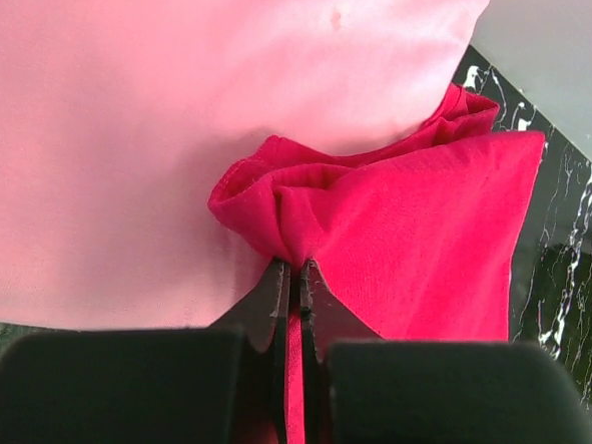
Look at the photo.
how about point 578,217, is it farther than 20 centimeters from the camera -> yes
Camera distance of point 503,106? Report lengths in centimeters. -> 30.5
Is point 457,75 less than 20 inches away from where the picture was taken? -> yes
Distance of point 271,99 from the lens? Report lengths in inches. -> 6.6
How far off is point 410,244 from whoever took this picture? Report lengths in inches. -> 7.6
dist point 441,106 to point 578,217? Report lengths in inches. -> 11.2
